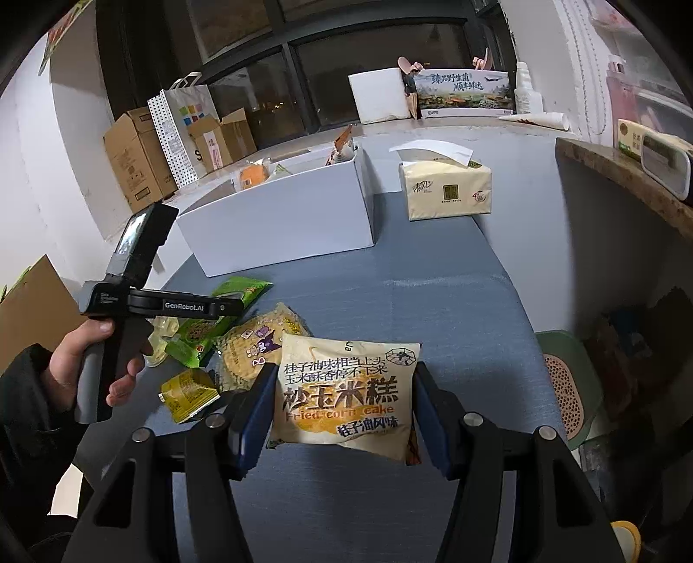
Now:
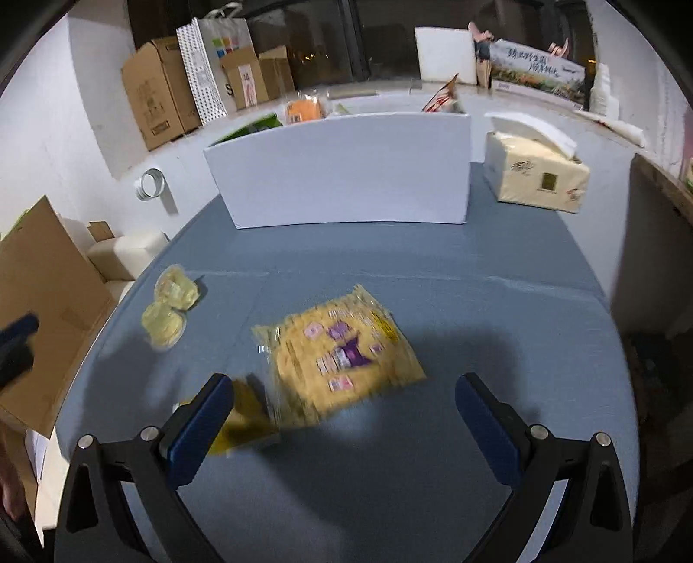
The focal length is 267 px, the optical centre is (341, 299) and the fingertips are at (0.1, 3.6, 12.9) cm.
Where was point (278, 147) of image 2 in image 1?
[228, 212]
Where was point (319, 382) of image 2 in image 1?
[247, 363]
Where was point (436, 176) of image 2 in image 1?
[339, 214]
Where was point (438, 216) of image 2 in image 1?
[350, 244]
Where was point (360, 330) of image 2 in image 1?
[275, 329]
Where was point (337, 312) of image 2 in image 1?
[262, 321]
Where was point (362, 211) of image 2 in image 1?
[293, 251]
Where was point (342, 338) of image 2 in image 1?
[263, 335]
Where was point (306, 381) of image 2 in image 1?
[240, 364]
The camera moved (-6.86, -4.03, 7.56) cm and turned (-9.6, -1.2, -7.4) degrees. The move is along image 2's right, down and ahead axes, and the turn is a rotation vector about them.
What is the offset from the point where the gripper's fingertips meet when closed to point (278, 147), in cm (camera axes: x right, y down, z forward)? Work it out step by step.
Same point in image 1: (228, 212)
Lens distortion: too large to triangulate
Estimated depth ≈ 23.0 cm
Right of the camera ≈ -6.3 cm
Down from the camera ≈ -15.2 cm
Offset = (right, down, depth) - fingertips = (-6.3, -15.2, 23.0) - (0.1, 3.6, 12.9) = (-6.4, -18.8, 10.1) cm
Between the fingers? no
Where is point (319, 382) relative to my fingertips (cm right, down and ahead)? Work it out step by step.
Same point in image 1: (247, 363)
Lens distortion: small
Without the rotation = (247, 363) rotated by (9.6, 1.2, 7.4) degrees = (251, 305)
Disparity in y = 305 - 382 = -77 px
Pixels from centre = 305 - 299 = 6 px
Depth = (focal length * move down - pixels from centre * move ahead) / disparity = (267 * (-4.03) - 6 * 7.56) / (-77) = (-1076.01 - 45.36) / (-77) = -1121.37 / (-77) = 14.6 cm
Right of the camera = (x - centre x) * depth / focal length = (319 - 341) * 14.6 / 267 = -1.2 cm
Down from the camera = (y - centre y) * depth / focal length = (382 - 299) * 14.6 / 267 = 4.5 cm
Offset = (right, down, depth) - fingertips = (-1.2, 4.5, 14.6) - (0.1, 3.6, 12.9) = (-1.3, 0.9, 1.7) cm
Between the fingers? maybe
